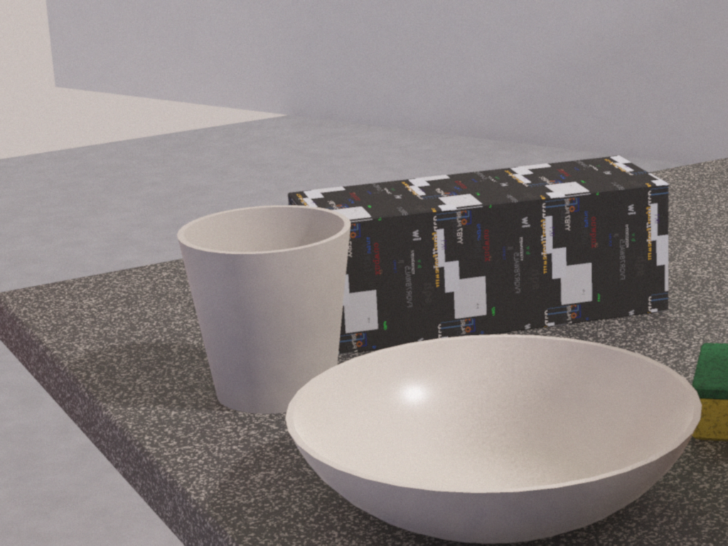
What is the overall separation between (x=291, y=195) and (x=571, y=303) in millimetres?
165

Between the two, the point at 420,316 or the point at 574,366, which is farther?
the point at 420,316

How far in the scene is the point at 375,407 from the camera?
2.477 feet

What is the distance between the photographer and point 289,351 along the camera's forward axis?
80.6 cm

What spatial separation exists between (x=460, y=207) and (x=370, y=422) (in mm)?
176

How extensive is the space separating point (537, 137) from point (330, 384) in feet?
13.958

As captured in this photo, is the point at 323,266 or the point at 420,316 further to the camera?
the point at 420,316

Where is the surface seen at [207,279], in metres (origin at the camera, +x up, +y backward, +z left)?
(-0.003, -0.798, 0.074)

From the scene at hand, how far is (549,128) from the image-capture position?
4905mm

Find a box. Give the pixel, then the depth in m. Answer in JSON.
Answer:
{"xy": [499, 250], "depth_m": 0.897}

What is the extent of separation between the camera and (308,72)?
543.9cm

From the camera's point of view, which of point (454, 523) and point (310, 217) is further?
point (310, 217)

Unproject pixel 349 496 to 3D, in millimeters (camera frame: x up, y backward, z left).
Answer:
(-88, -658, 6)

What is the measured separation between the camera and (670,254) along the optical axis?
1.031 m

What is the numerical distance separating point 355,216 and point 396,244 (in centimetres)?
2.6

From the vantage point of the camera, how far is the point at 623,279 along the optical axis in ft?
3.015

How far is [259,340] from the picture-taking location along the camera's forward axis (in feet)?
2.629

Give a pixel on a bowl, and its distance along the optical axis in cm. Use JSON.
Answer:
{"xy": [494, 433], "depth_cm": 76.0}

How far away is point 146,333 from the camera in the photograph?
0.942 meters
